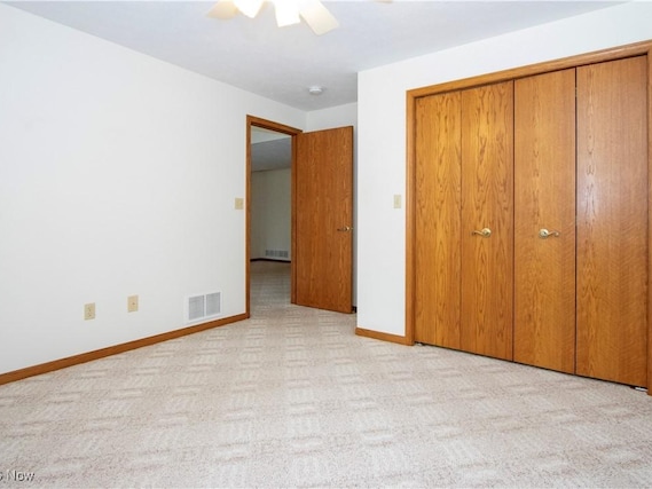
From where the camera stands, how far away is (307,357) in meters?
2.75

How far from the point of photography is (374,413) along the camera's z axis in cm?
193

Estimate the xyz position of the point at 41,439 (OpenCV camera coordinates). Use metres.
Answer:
(-1.19, 0.82, 1.71)

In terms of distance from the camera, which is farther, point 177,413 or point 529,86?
point 529,86

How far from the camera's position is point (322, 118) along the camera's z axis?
14.5 feet

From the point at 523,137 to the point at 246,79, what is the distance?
2.28 metres

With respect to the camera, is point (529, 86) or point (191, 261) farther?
point (191, 261)

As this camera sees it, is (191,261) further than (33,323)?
Yes

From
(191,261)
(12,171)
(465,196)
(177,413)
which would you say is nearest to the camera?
(177,413)

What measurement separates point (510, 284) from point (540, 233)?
38 centimetres

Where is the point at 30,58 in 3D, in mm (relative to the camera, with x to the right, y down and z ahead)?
(-1726, -1085, 2381)

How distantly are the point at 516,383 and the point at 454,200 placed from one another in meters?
1.25

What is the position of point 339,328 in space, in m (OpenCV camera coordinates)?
(0.12, 0.74, 3.52)

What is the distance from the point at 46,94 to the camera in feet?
8.04

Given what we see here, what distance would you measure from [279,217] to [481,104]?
732 cm

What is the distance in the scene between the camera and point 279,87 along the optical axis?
3.65m

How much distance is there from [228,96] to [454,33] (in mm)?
2021

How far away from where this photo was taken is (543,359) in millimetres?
2486

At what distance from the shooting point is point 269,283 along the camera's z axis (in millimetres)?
6147

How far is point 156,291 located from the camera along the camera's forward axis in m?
3.10

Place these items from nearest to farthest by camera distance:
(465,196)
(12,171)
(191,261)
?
(12,171)
(465,196)
(191,261)

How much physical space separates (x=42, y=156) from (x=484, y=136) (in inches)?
110

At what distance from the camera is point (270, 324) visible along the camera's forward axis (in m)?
3.65
